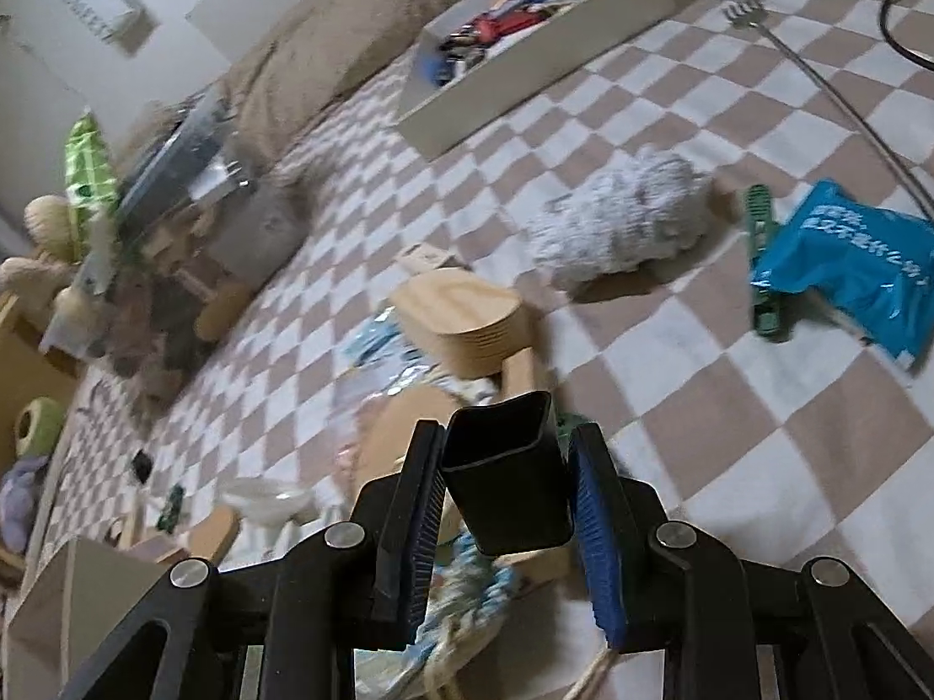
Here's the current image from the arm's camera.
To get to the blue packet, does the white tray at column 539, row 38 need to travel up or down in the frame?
Down
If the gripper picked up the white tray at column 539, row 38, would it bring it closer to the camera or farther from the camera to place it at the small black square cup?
Closer
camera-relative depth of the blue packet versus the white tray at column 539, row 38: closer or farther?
Closer
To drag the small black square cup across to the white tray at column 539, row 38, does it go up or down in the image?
Up
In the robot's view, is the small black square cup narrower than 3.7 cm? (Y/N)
Y
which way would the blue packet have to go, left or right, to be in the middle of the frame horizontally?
Left
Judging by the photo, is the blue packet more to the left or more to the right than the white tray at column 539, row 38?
Right
